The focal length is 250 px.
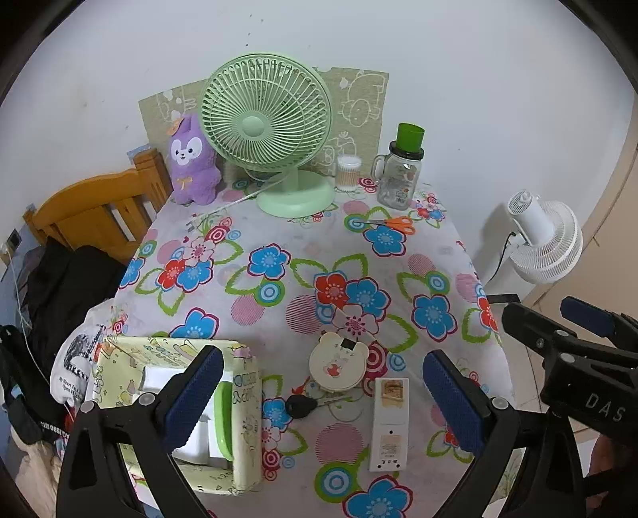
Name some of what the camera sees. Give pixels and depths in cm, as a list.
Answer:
- yellow-green fabric storage box (247,418): 19.5 cm

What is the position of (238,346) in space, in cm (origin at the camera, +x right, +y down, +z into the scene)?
(-8.0, 6.6, 22.2)

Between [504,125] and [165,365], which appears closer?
[165,365]

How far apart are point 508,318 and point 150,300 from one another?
0.48m

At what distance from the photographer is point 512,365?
97.2cm

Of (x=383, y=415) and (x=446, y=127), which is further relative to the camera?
(x=446, y=127)

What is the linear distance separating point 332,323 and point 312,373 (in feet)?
0.27

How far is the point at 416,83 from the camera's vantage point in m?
0.39

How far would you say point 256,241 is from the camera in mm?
444

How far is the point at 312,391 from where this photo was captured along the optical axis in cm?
28.8

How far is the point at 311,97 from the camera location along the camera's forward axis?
26.5 centimetres

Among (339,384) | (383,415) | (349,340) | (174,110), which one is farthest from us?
(174,110)

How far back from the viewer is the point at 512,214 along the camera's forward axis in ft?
1.68

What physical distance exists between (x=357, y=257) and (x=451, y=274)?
0.587 ft

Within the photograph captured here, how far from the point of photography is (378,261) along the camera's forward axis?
1.370 feet

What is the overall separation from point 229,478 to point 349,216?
1.572ft

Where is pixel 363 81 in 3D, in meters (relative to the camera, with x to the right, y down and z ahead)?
(0.089, -0.423, 0.396)

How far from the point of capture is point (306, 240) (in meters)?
0.45
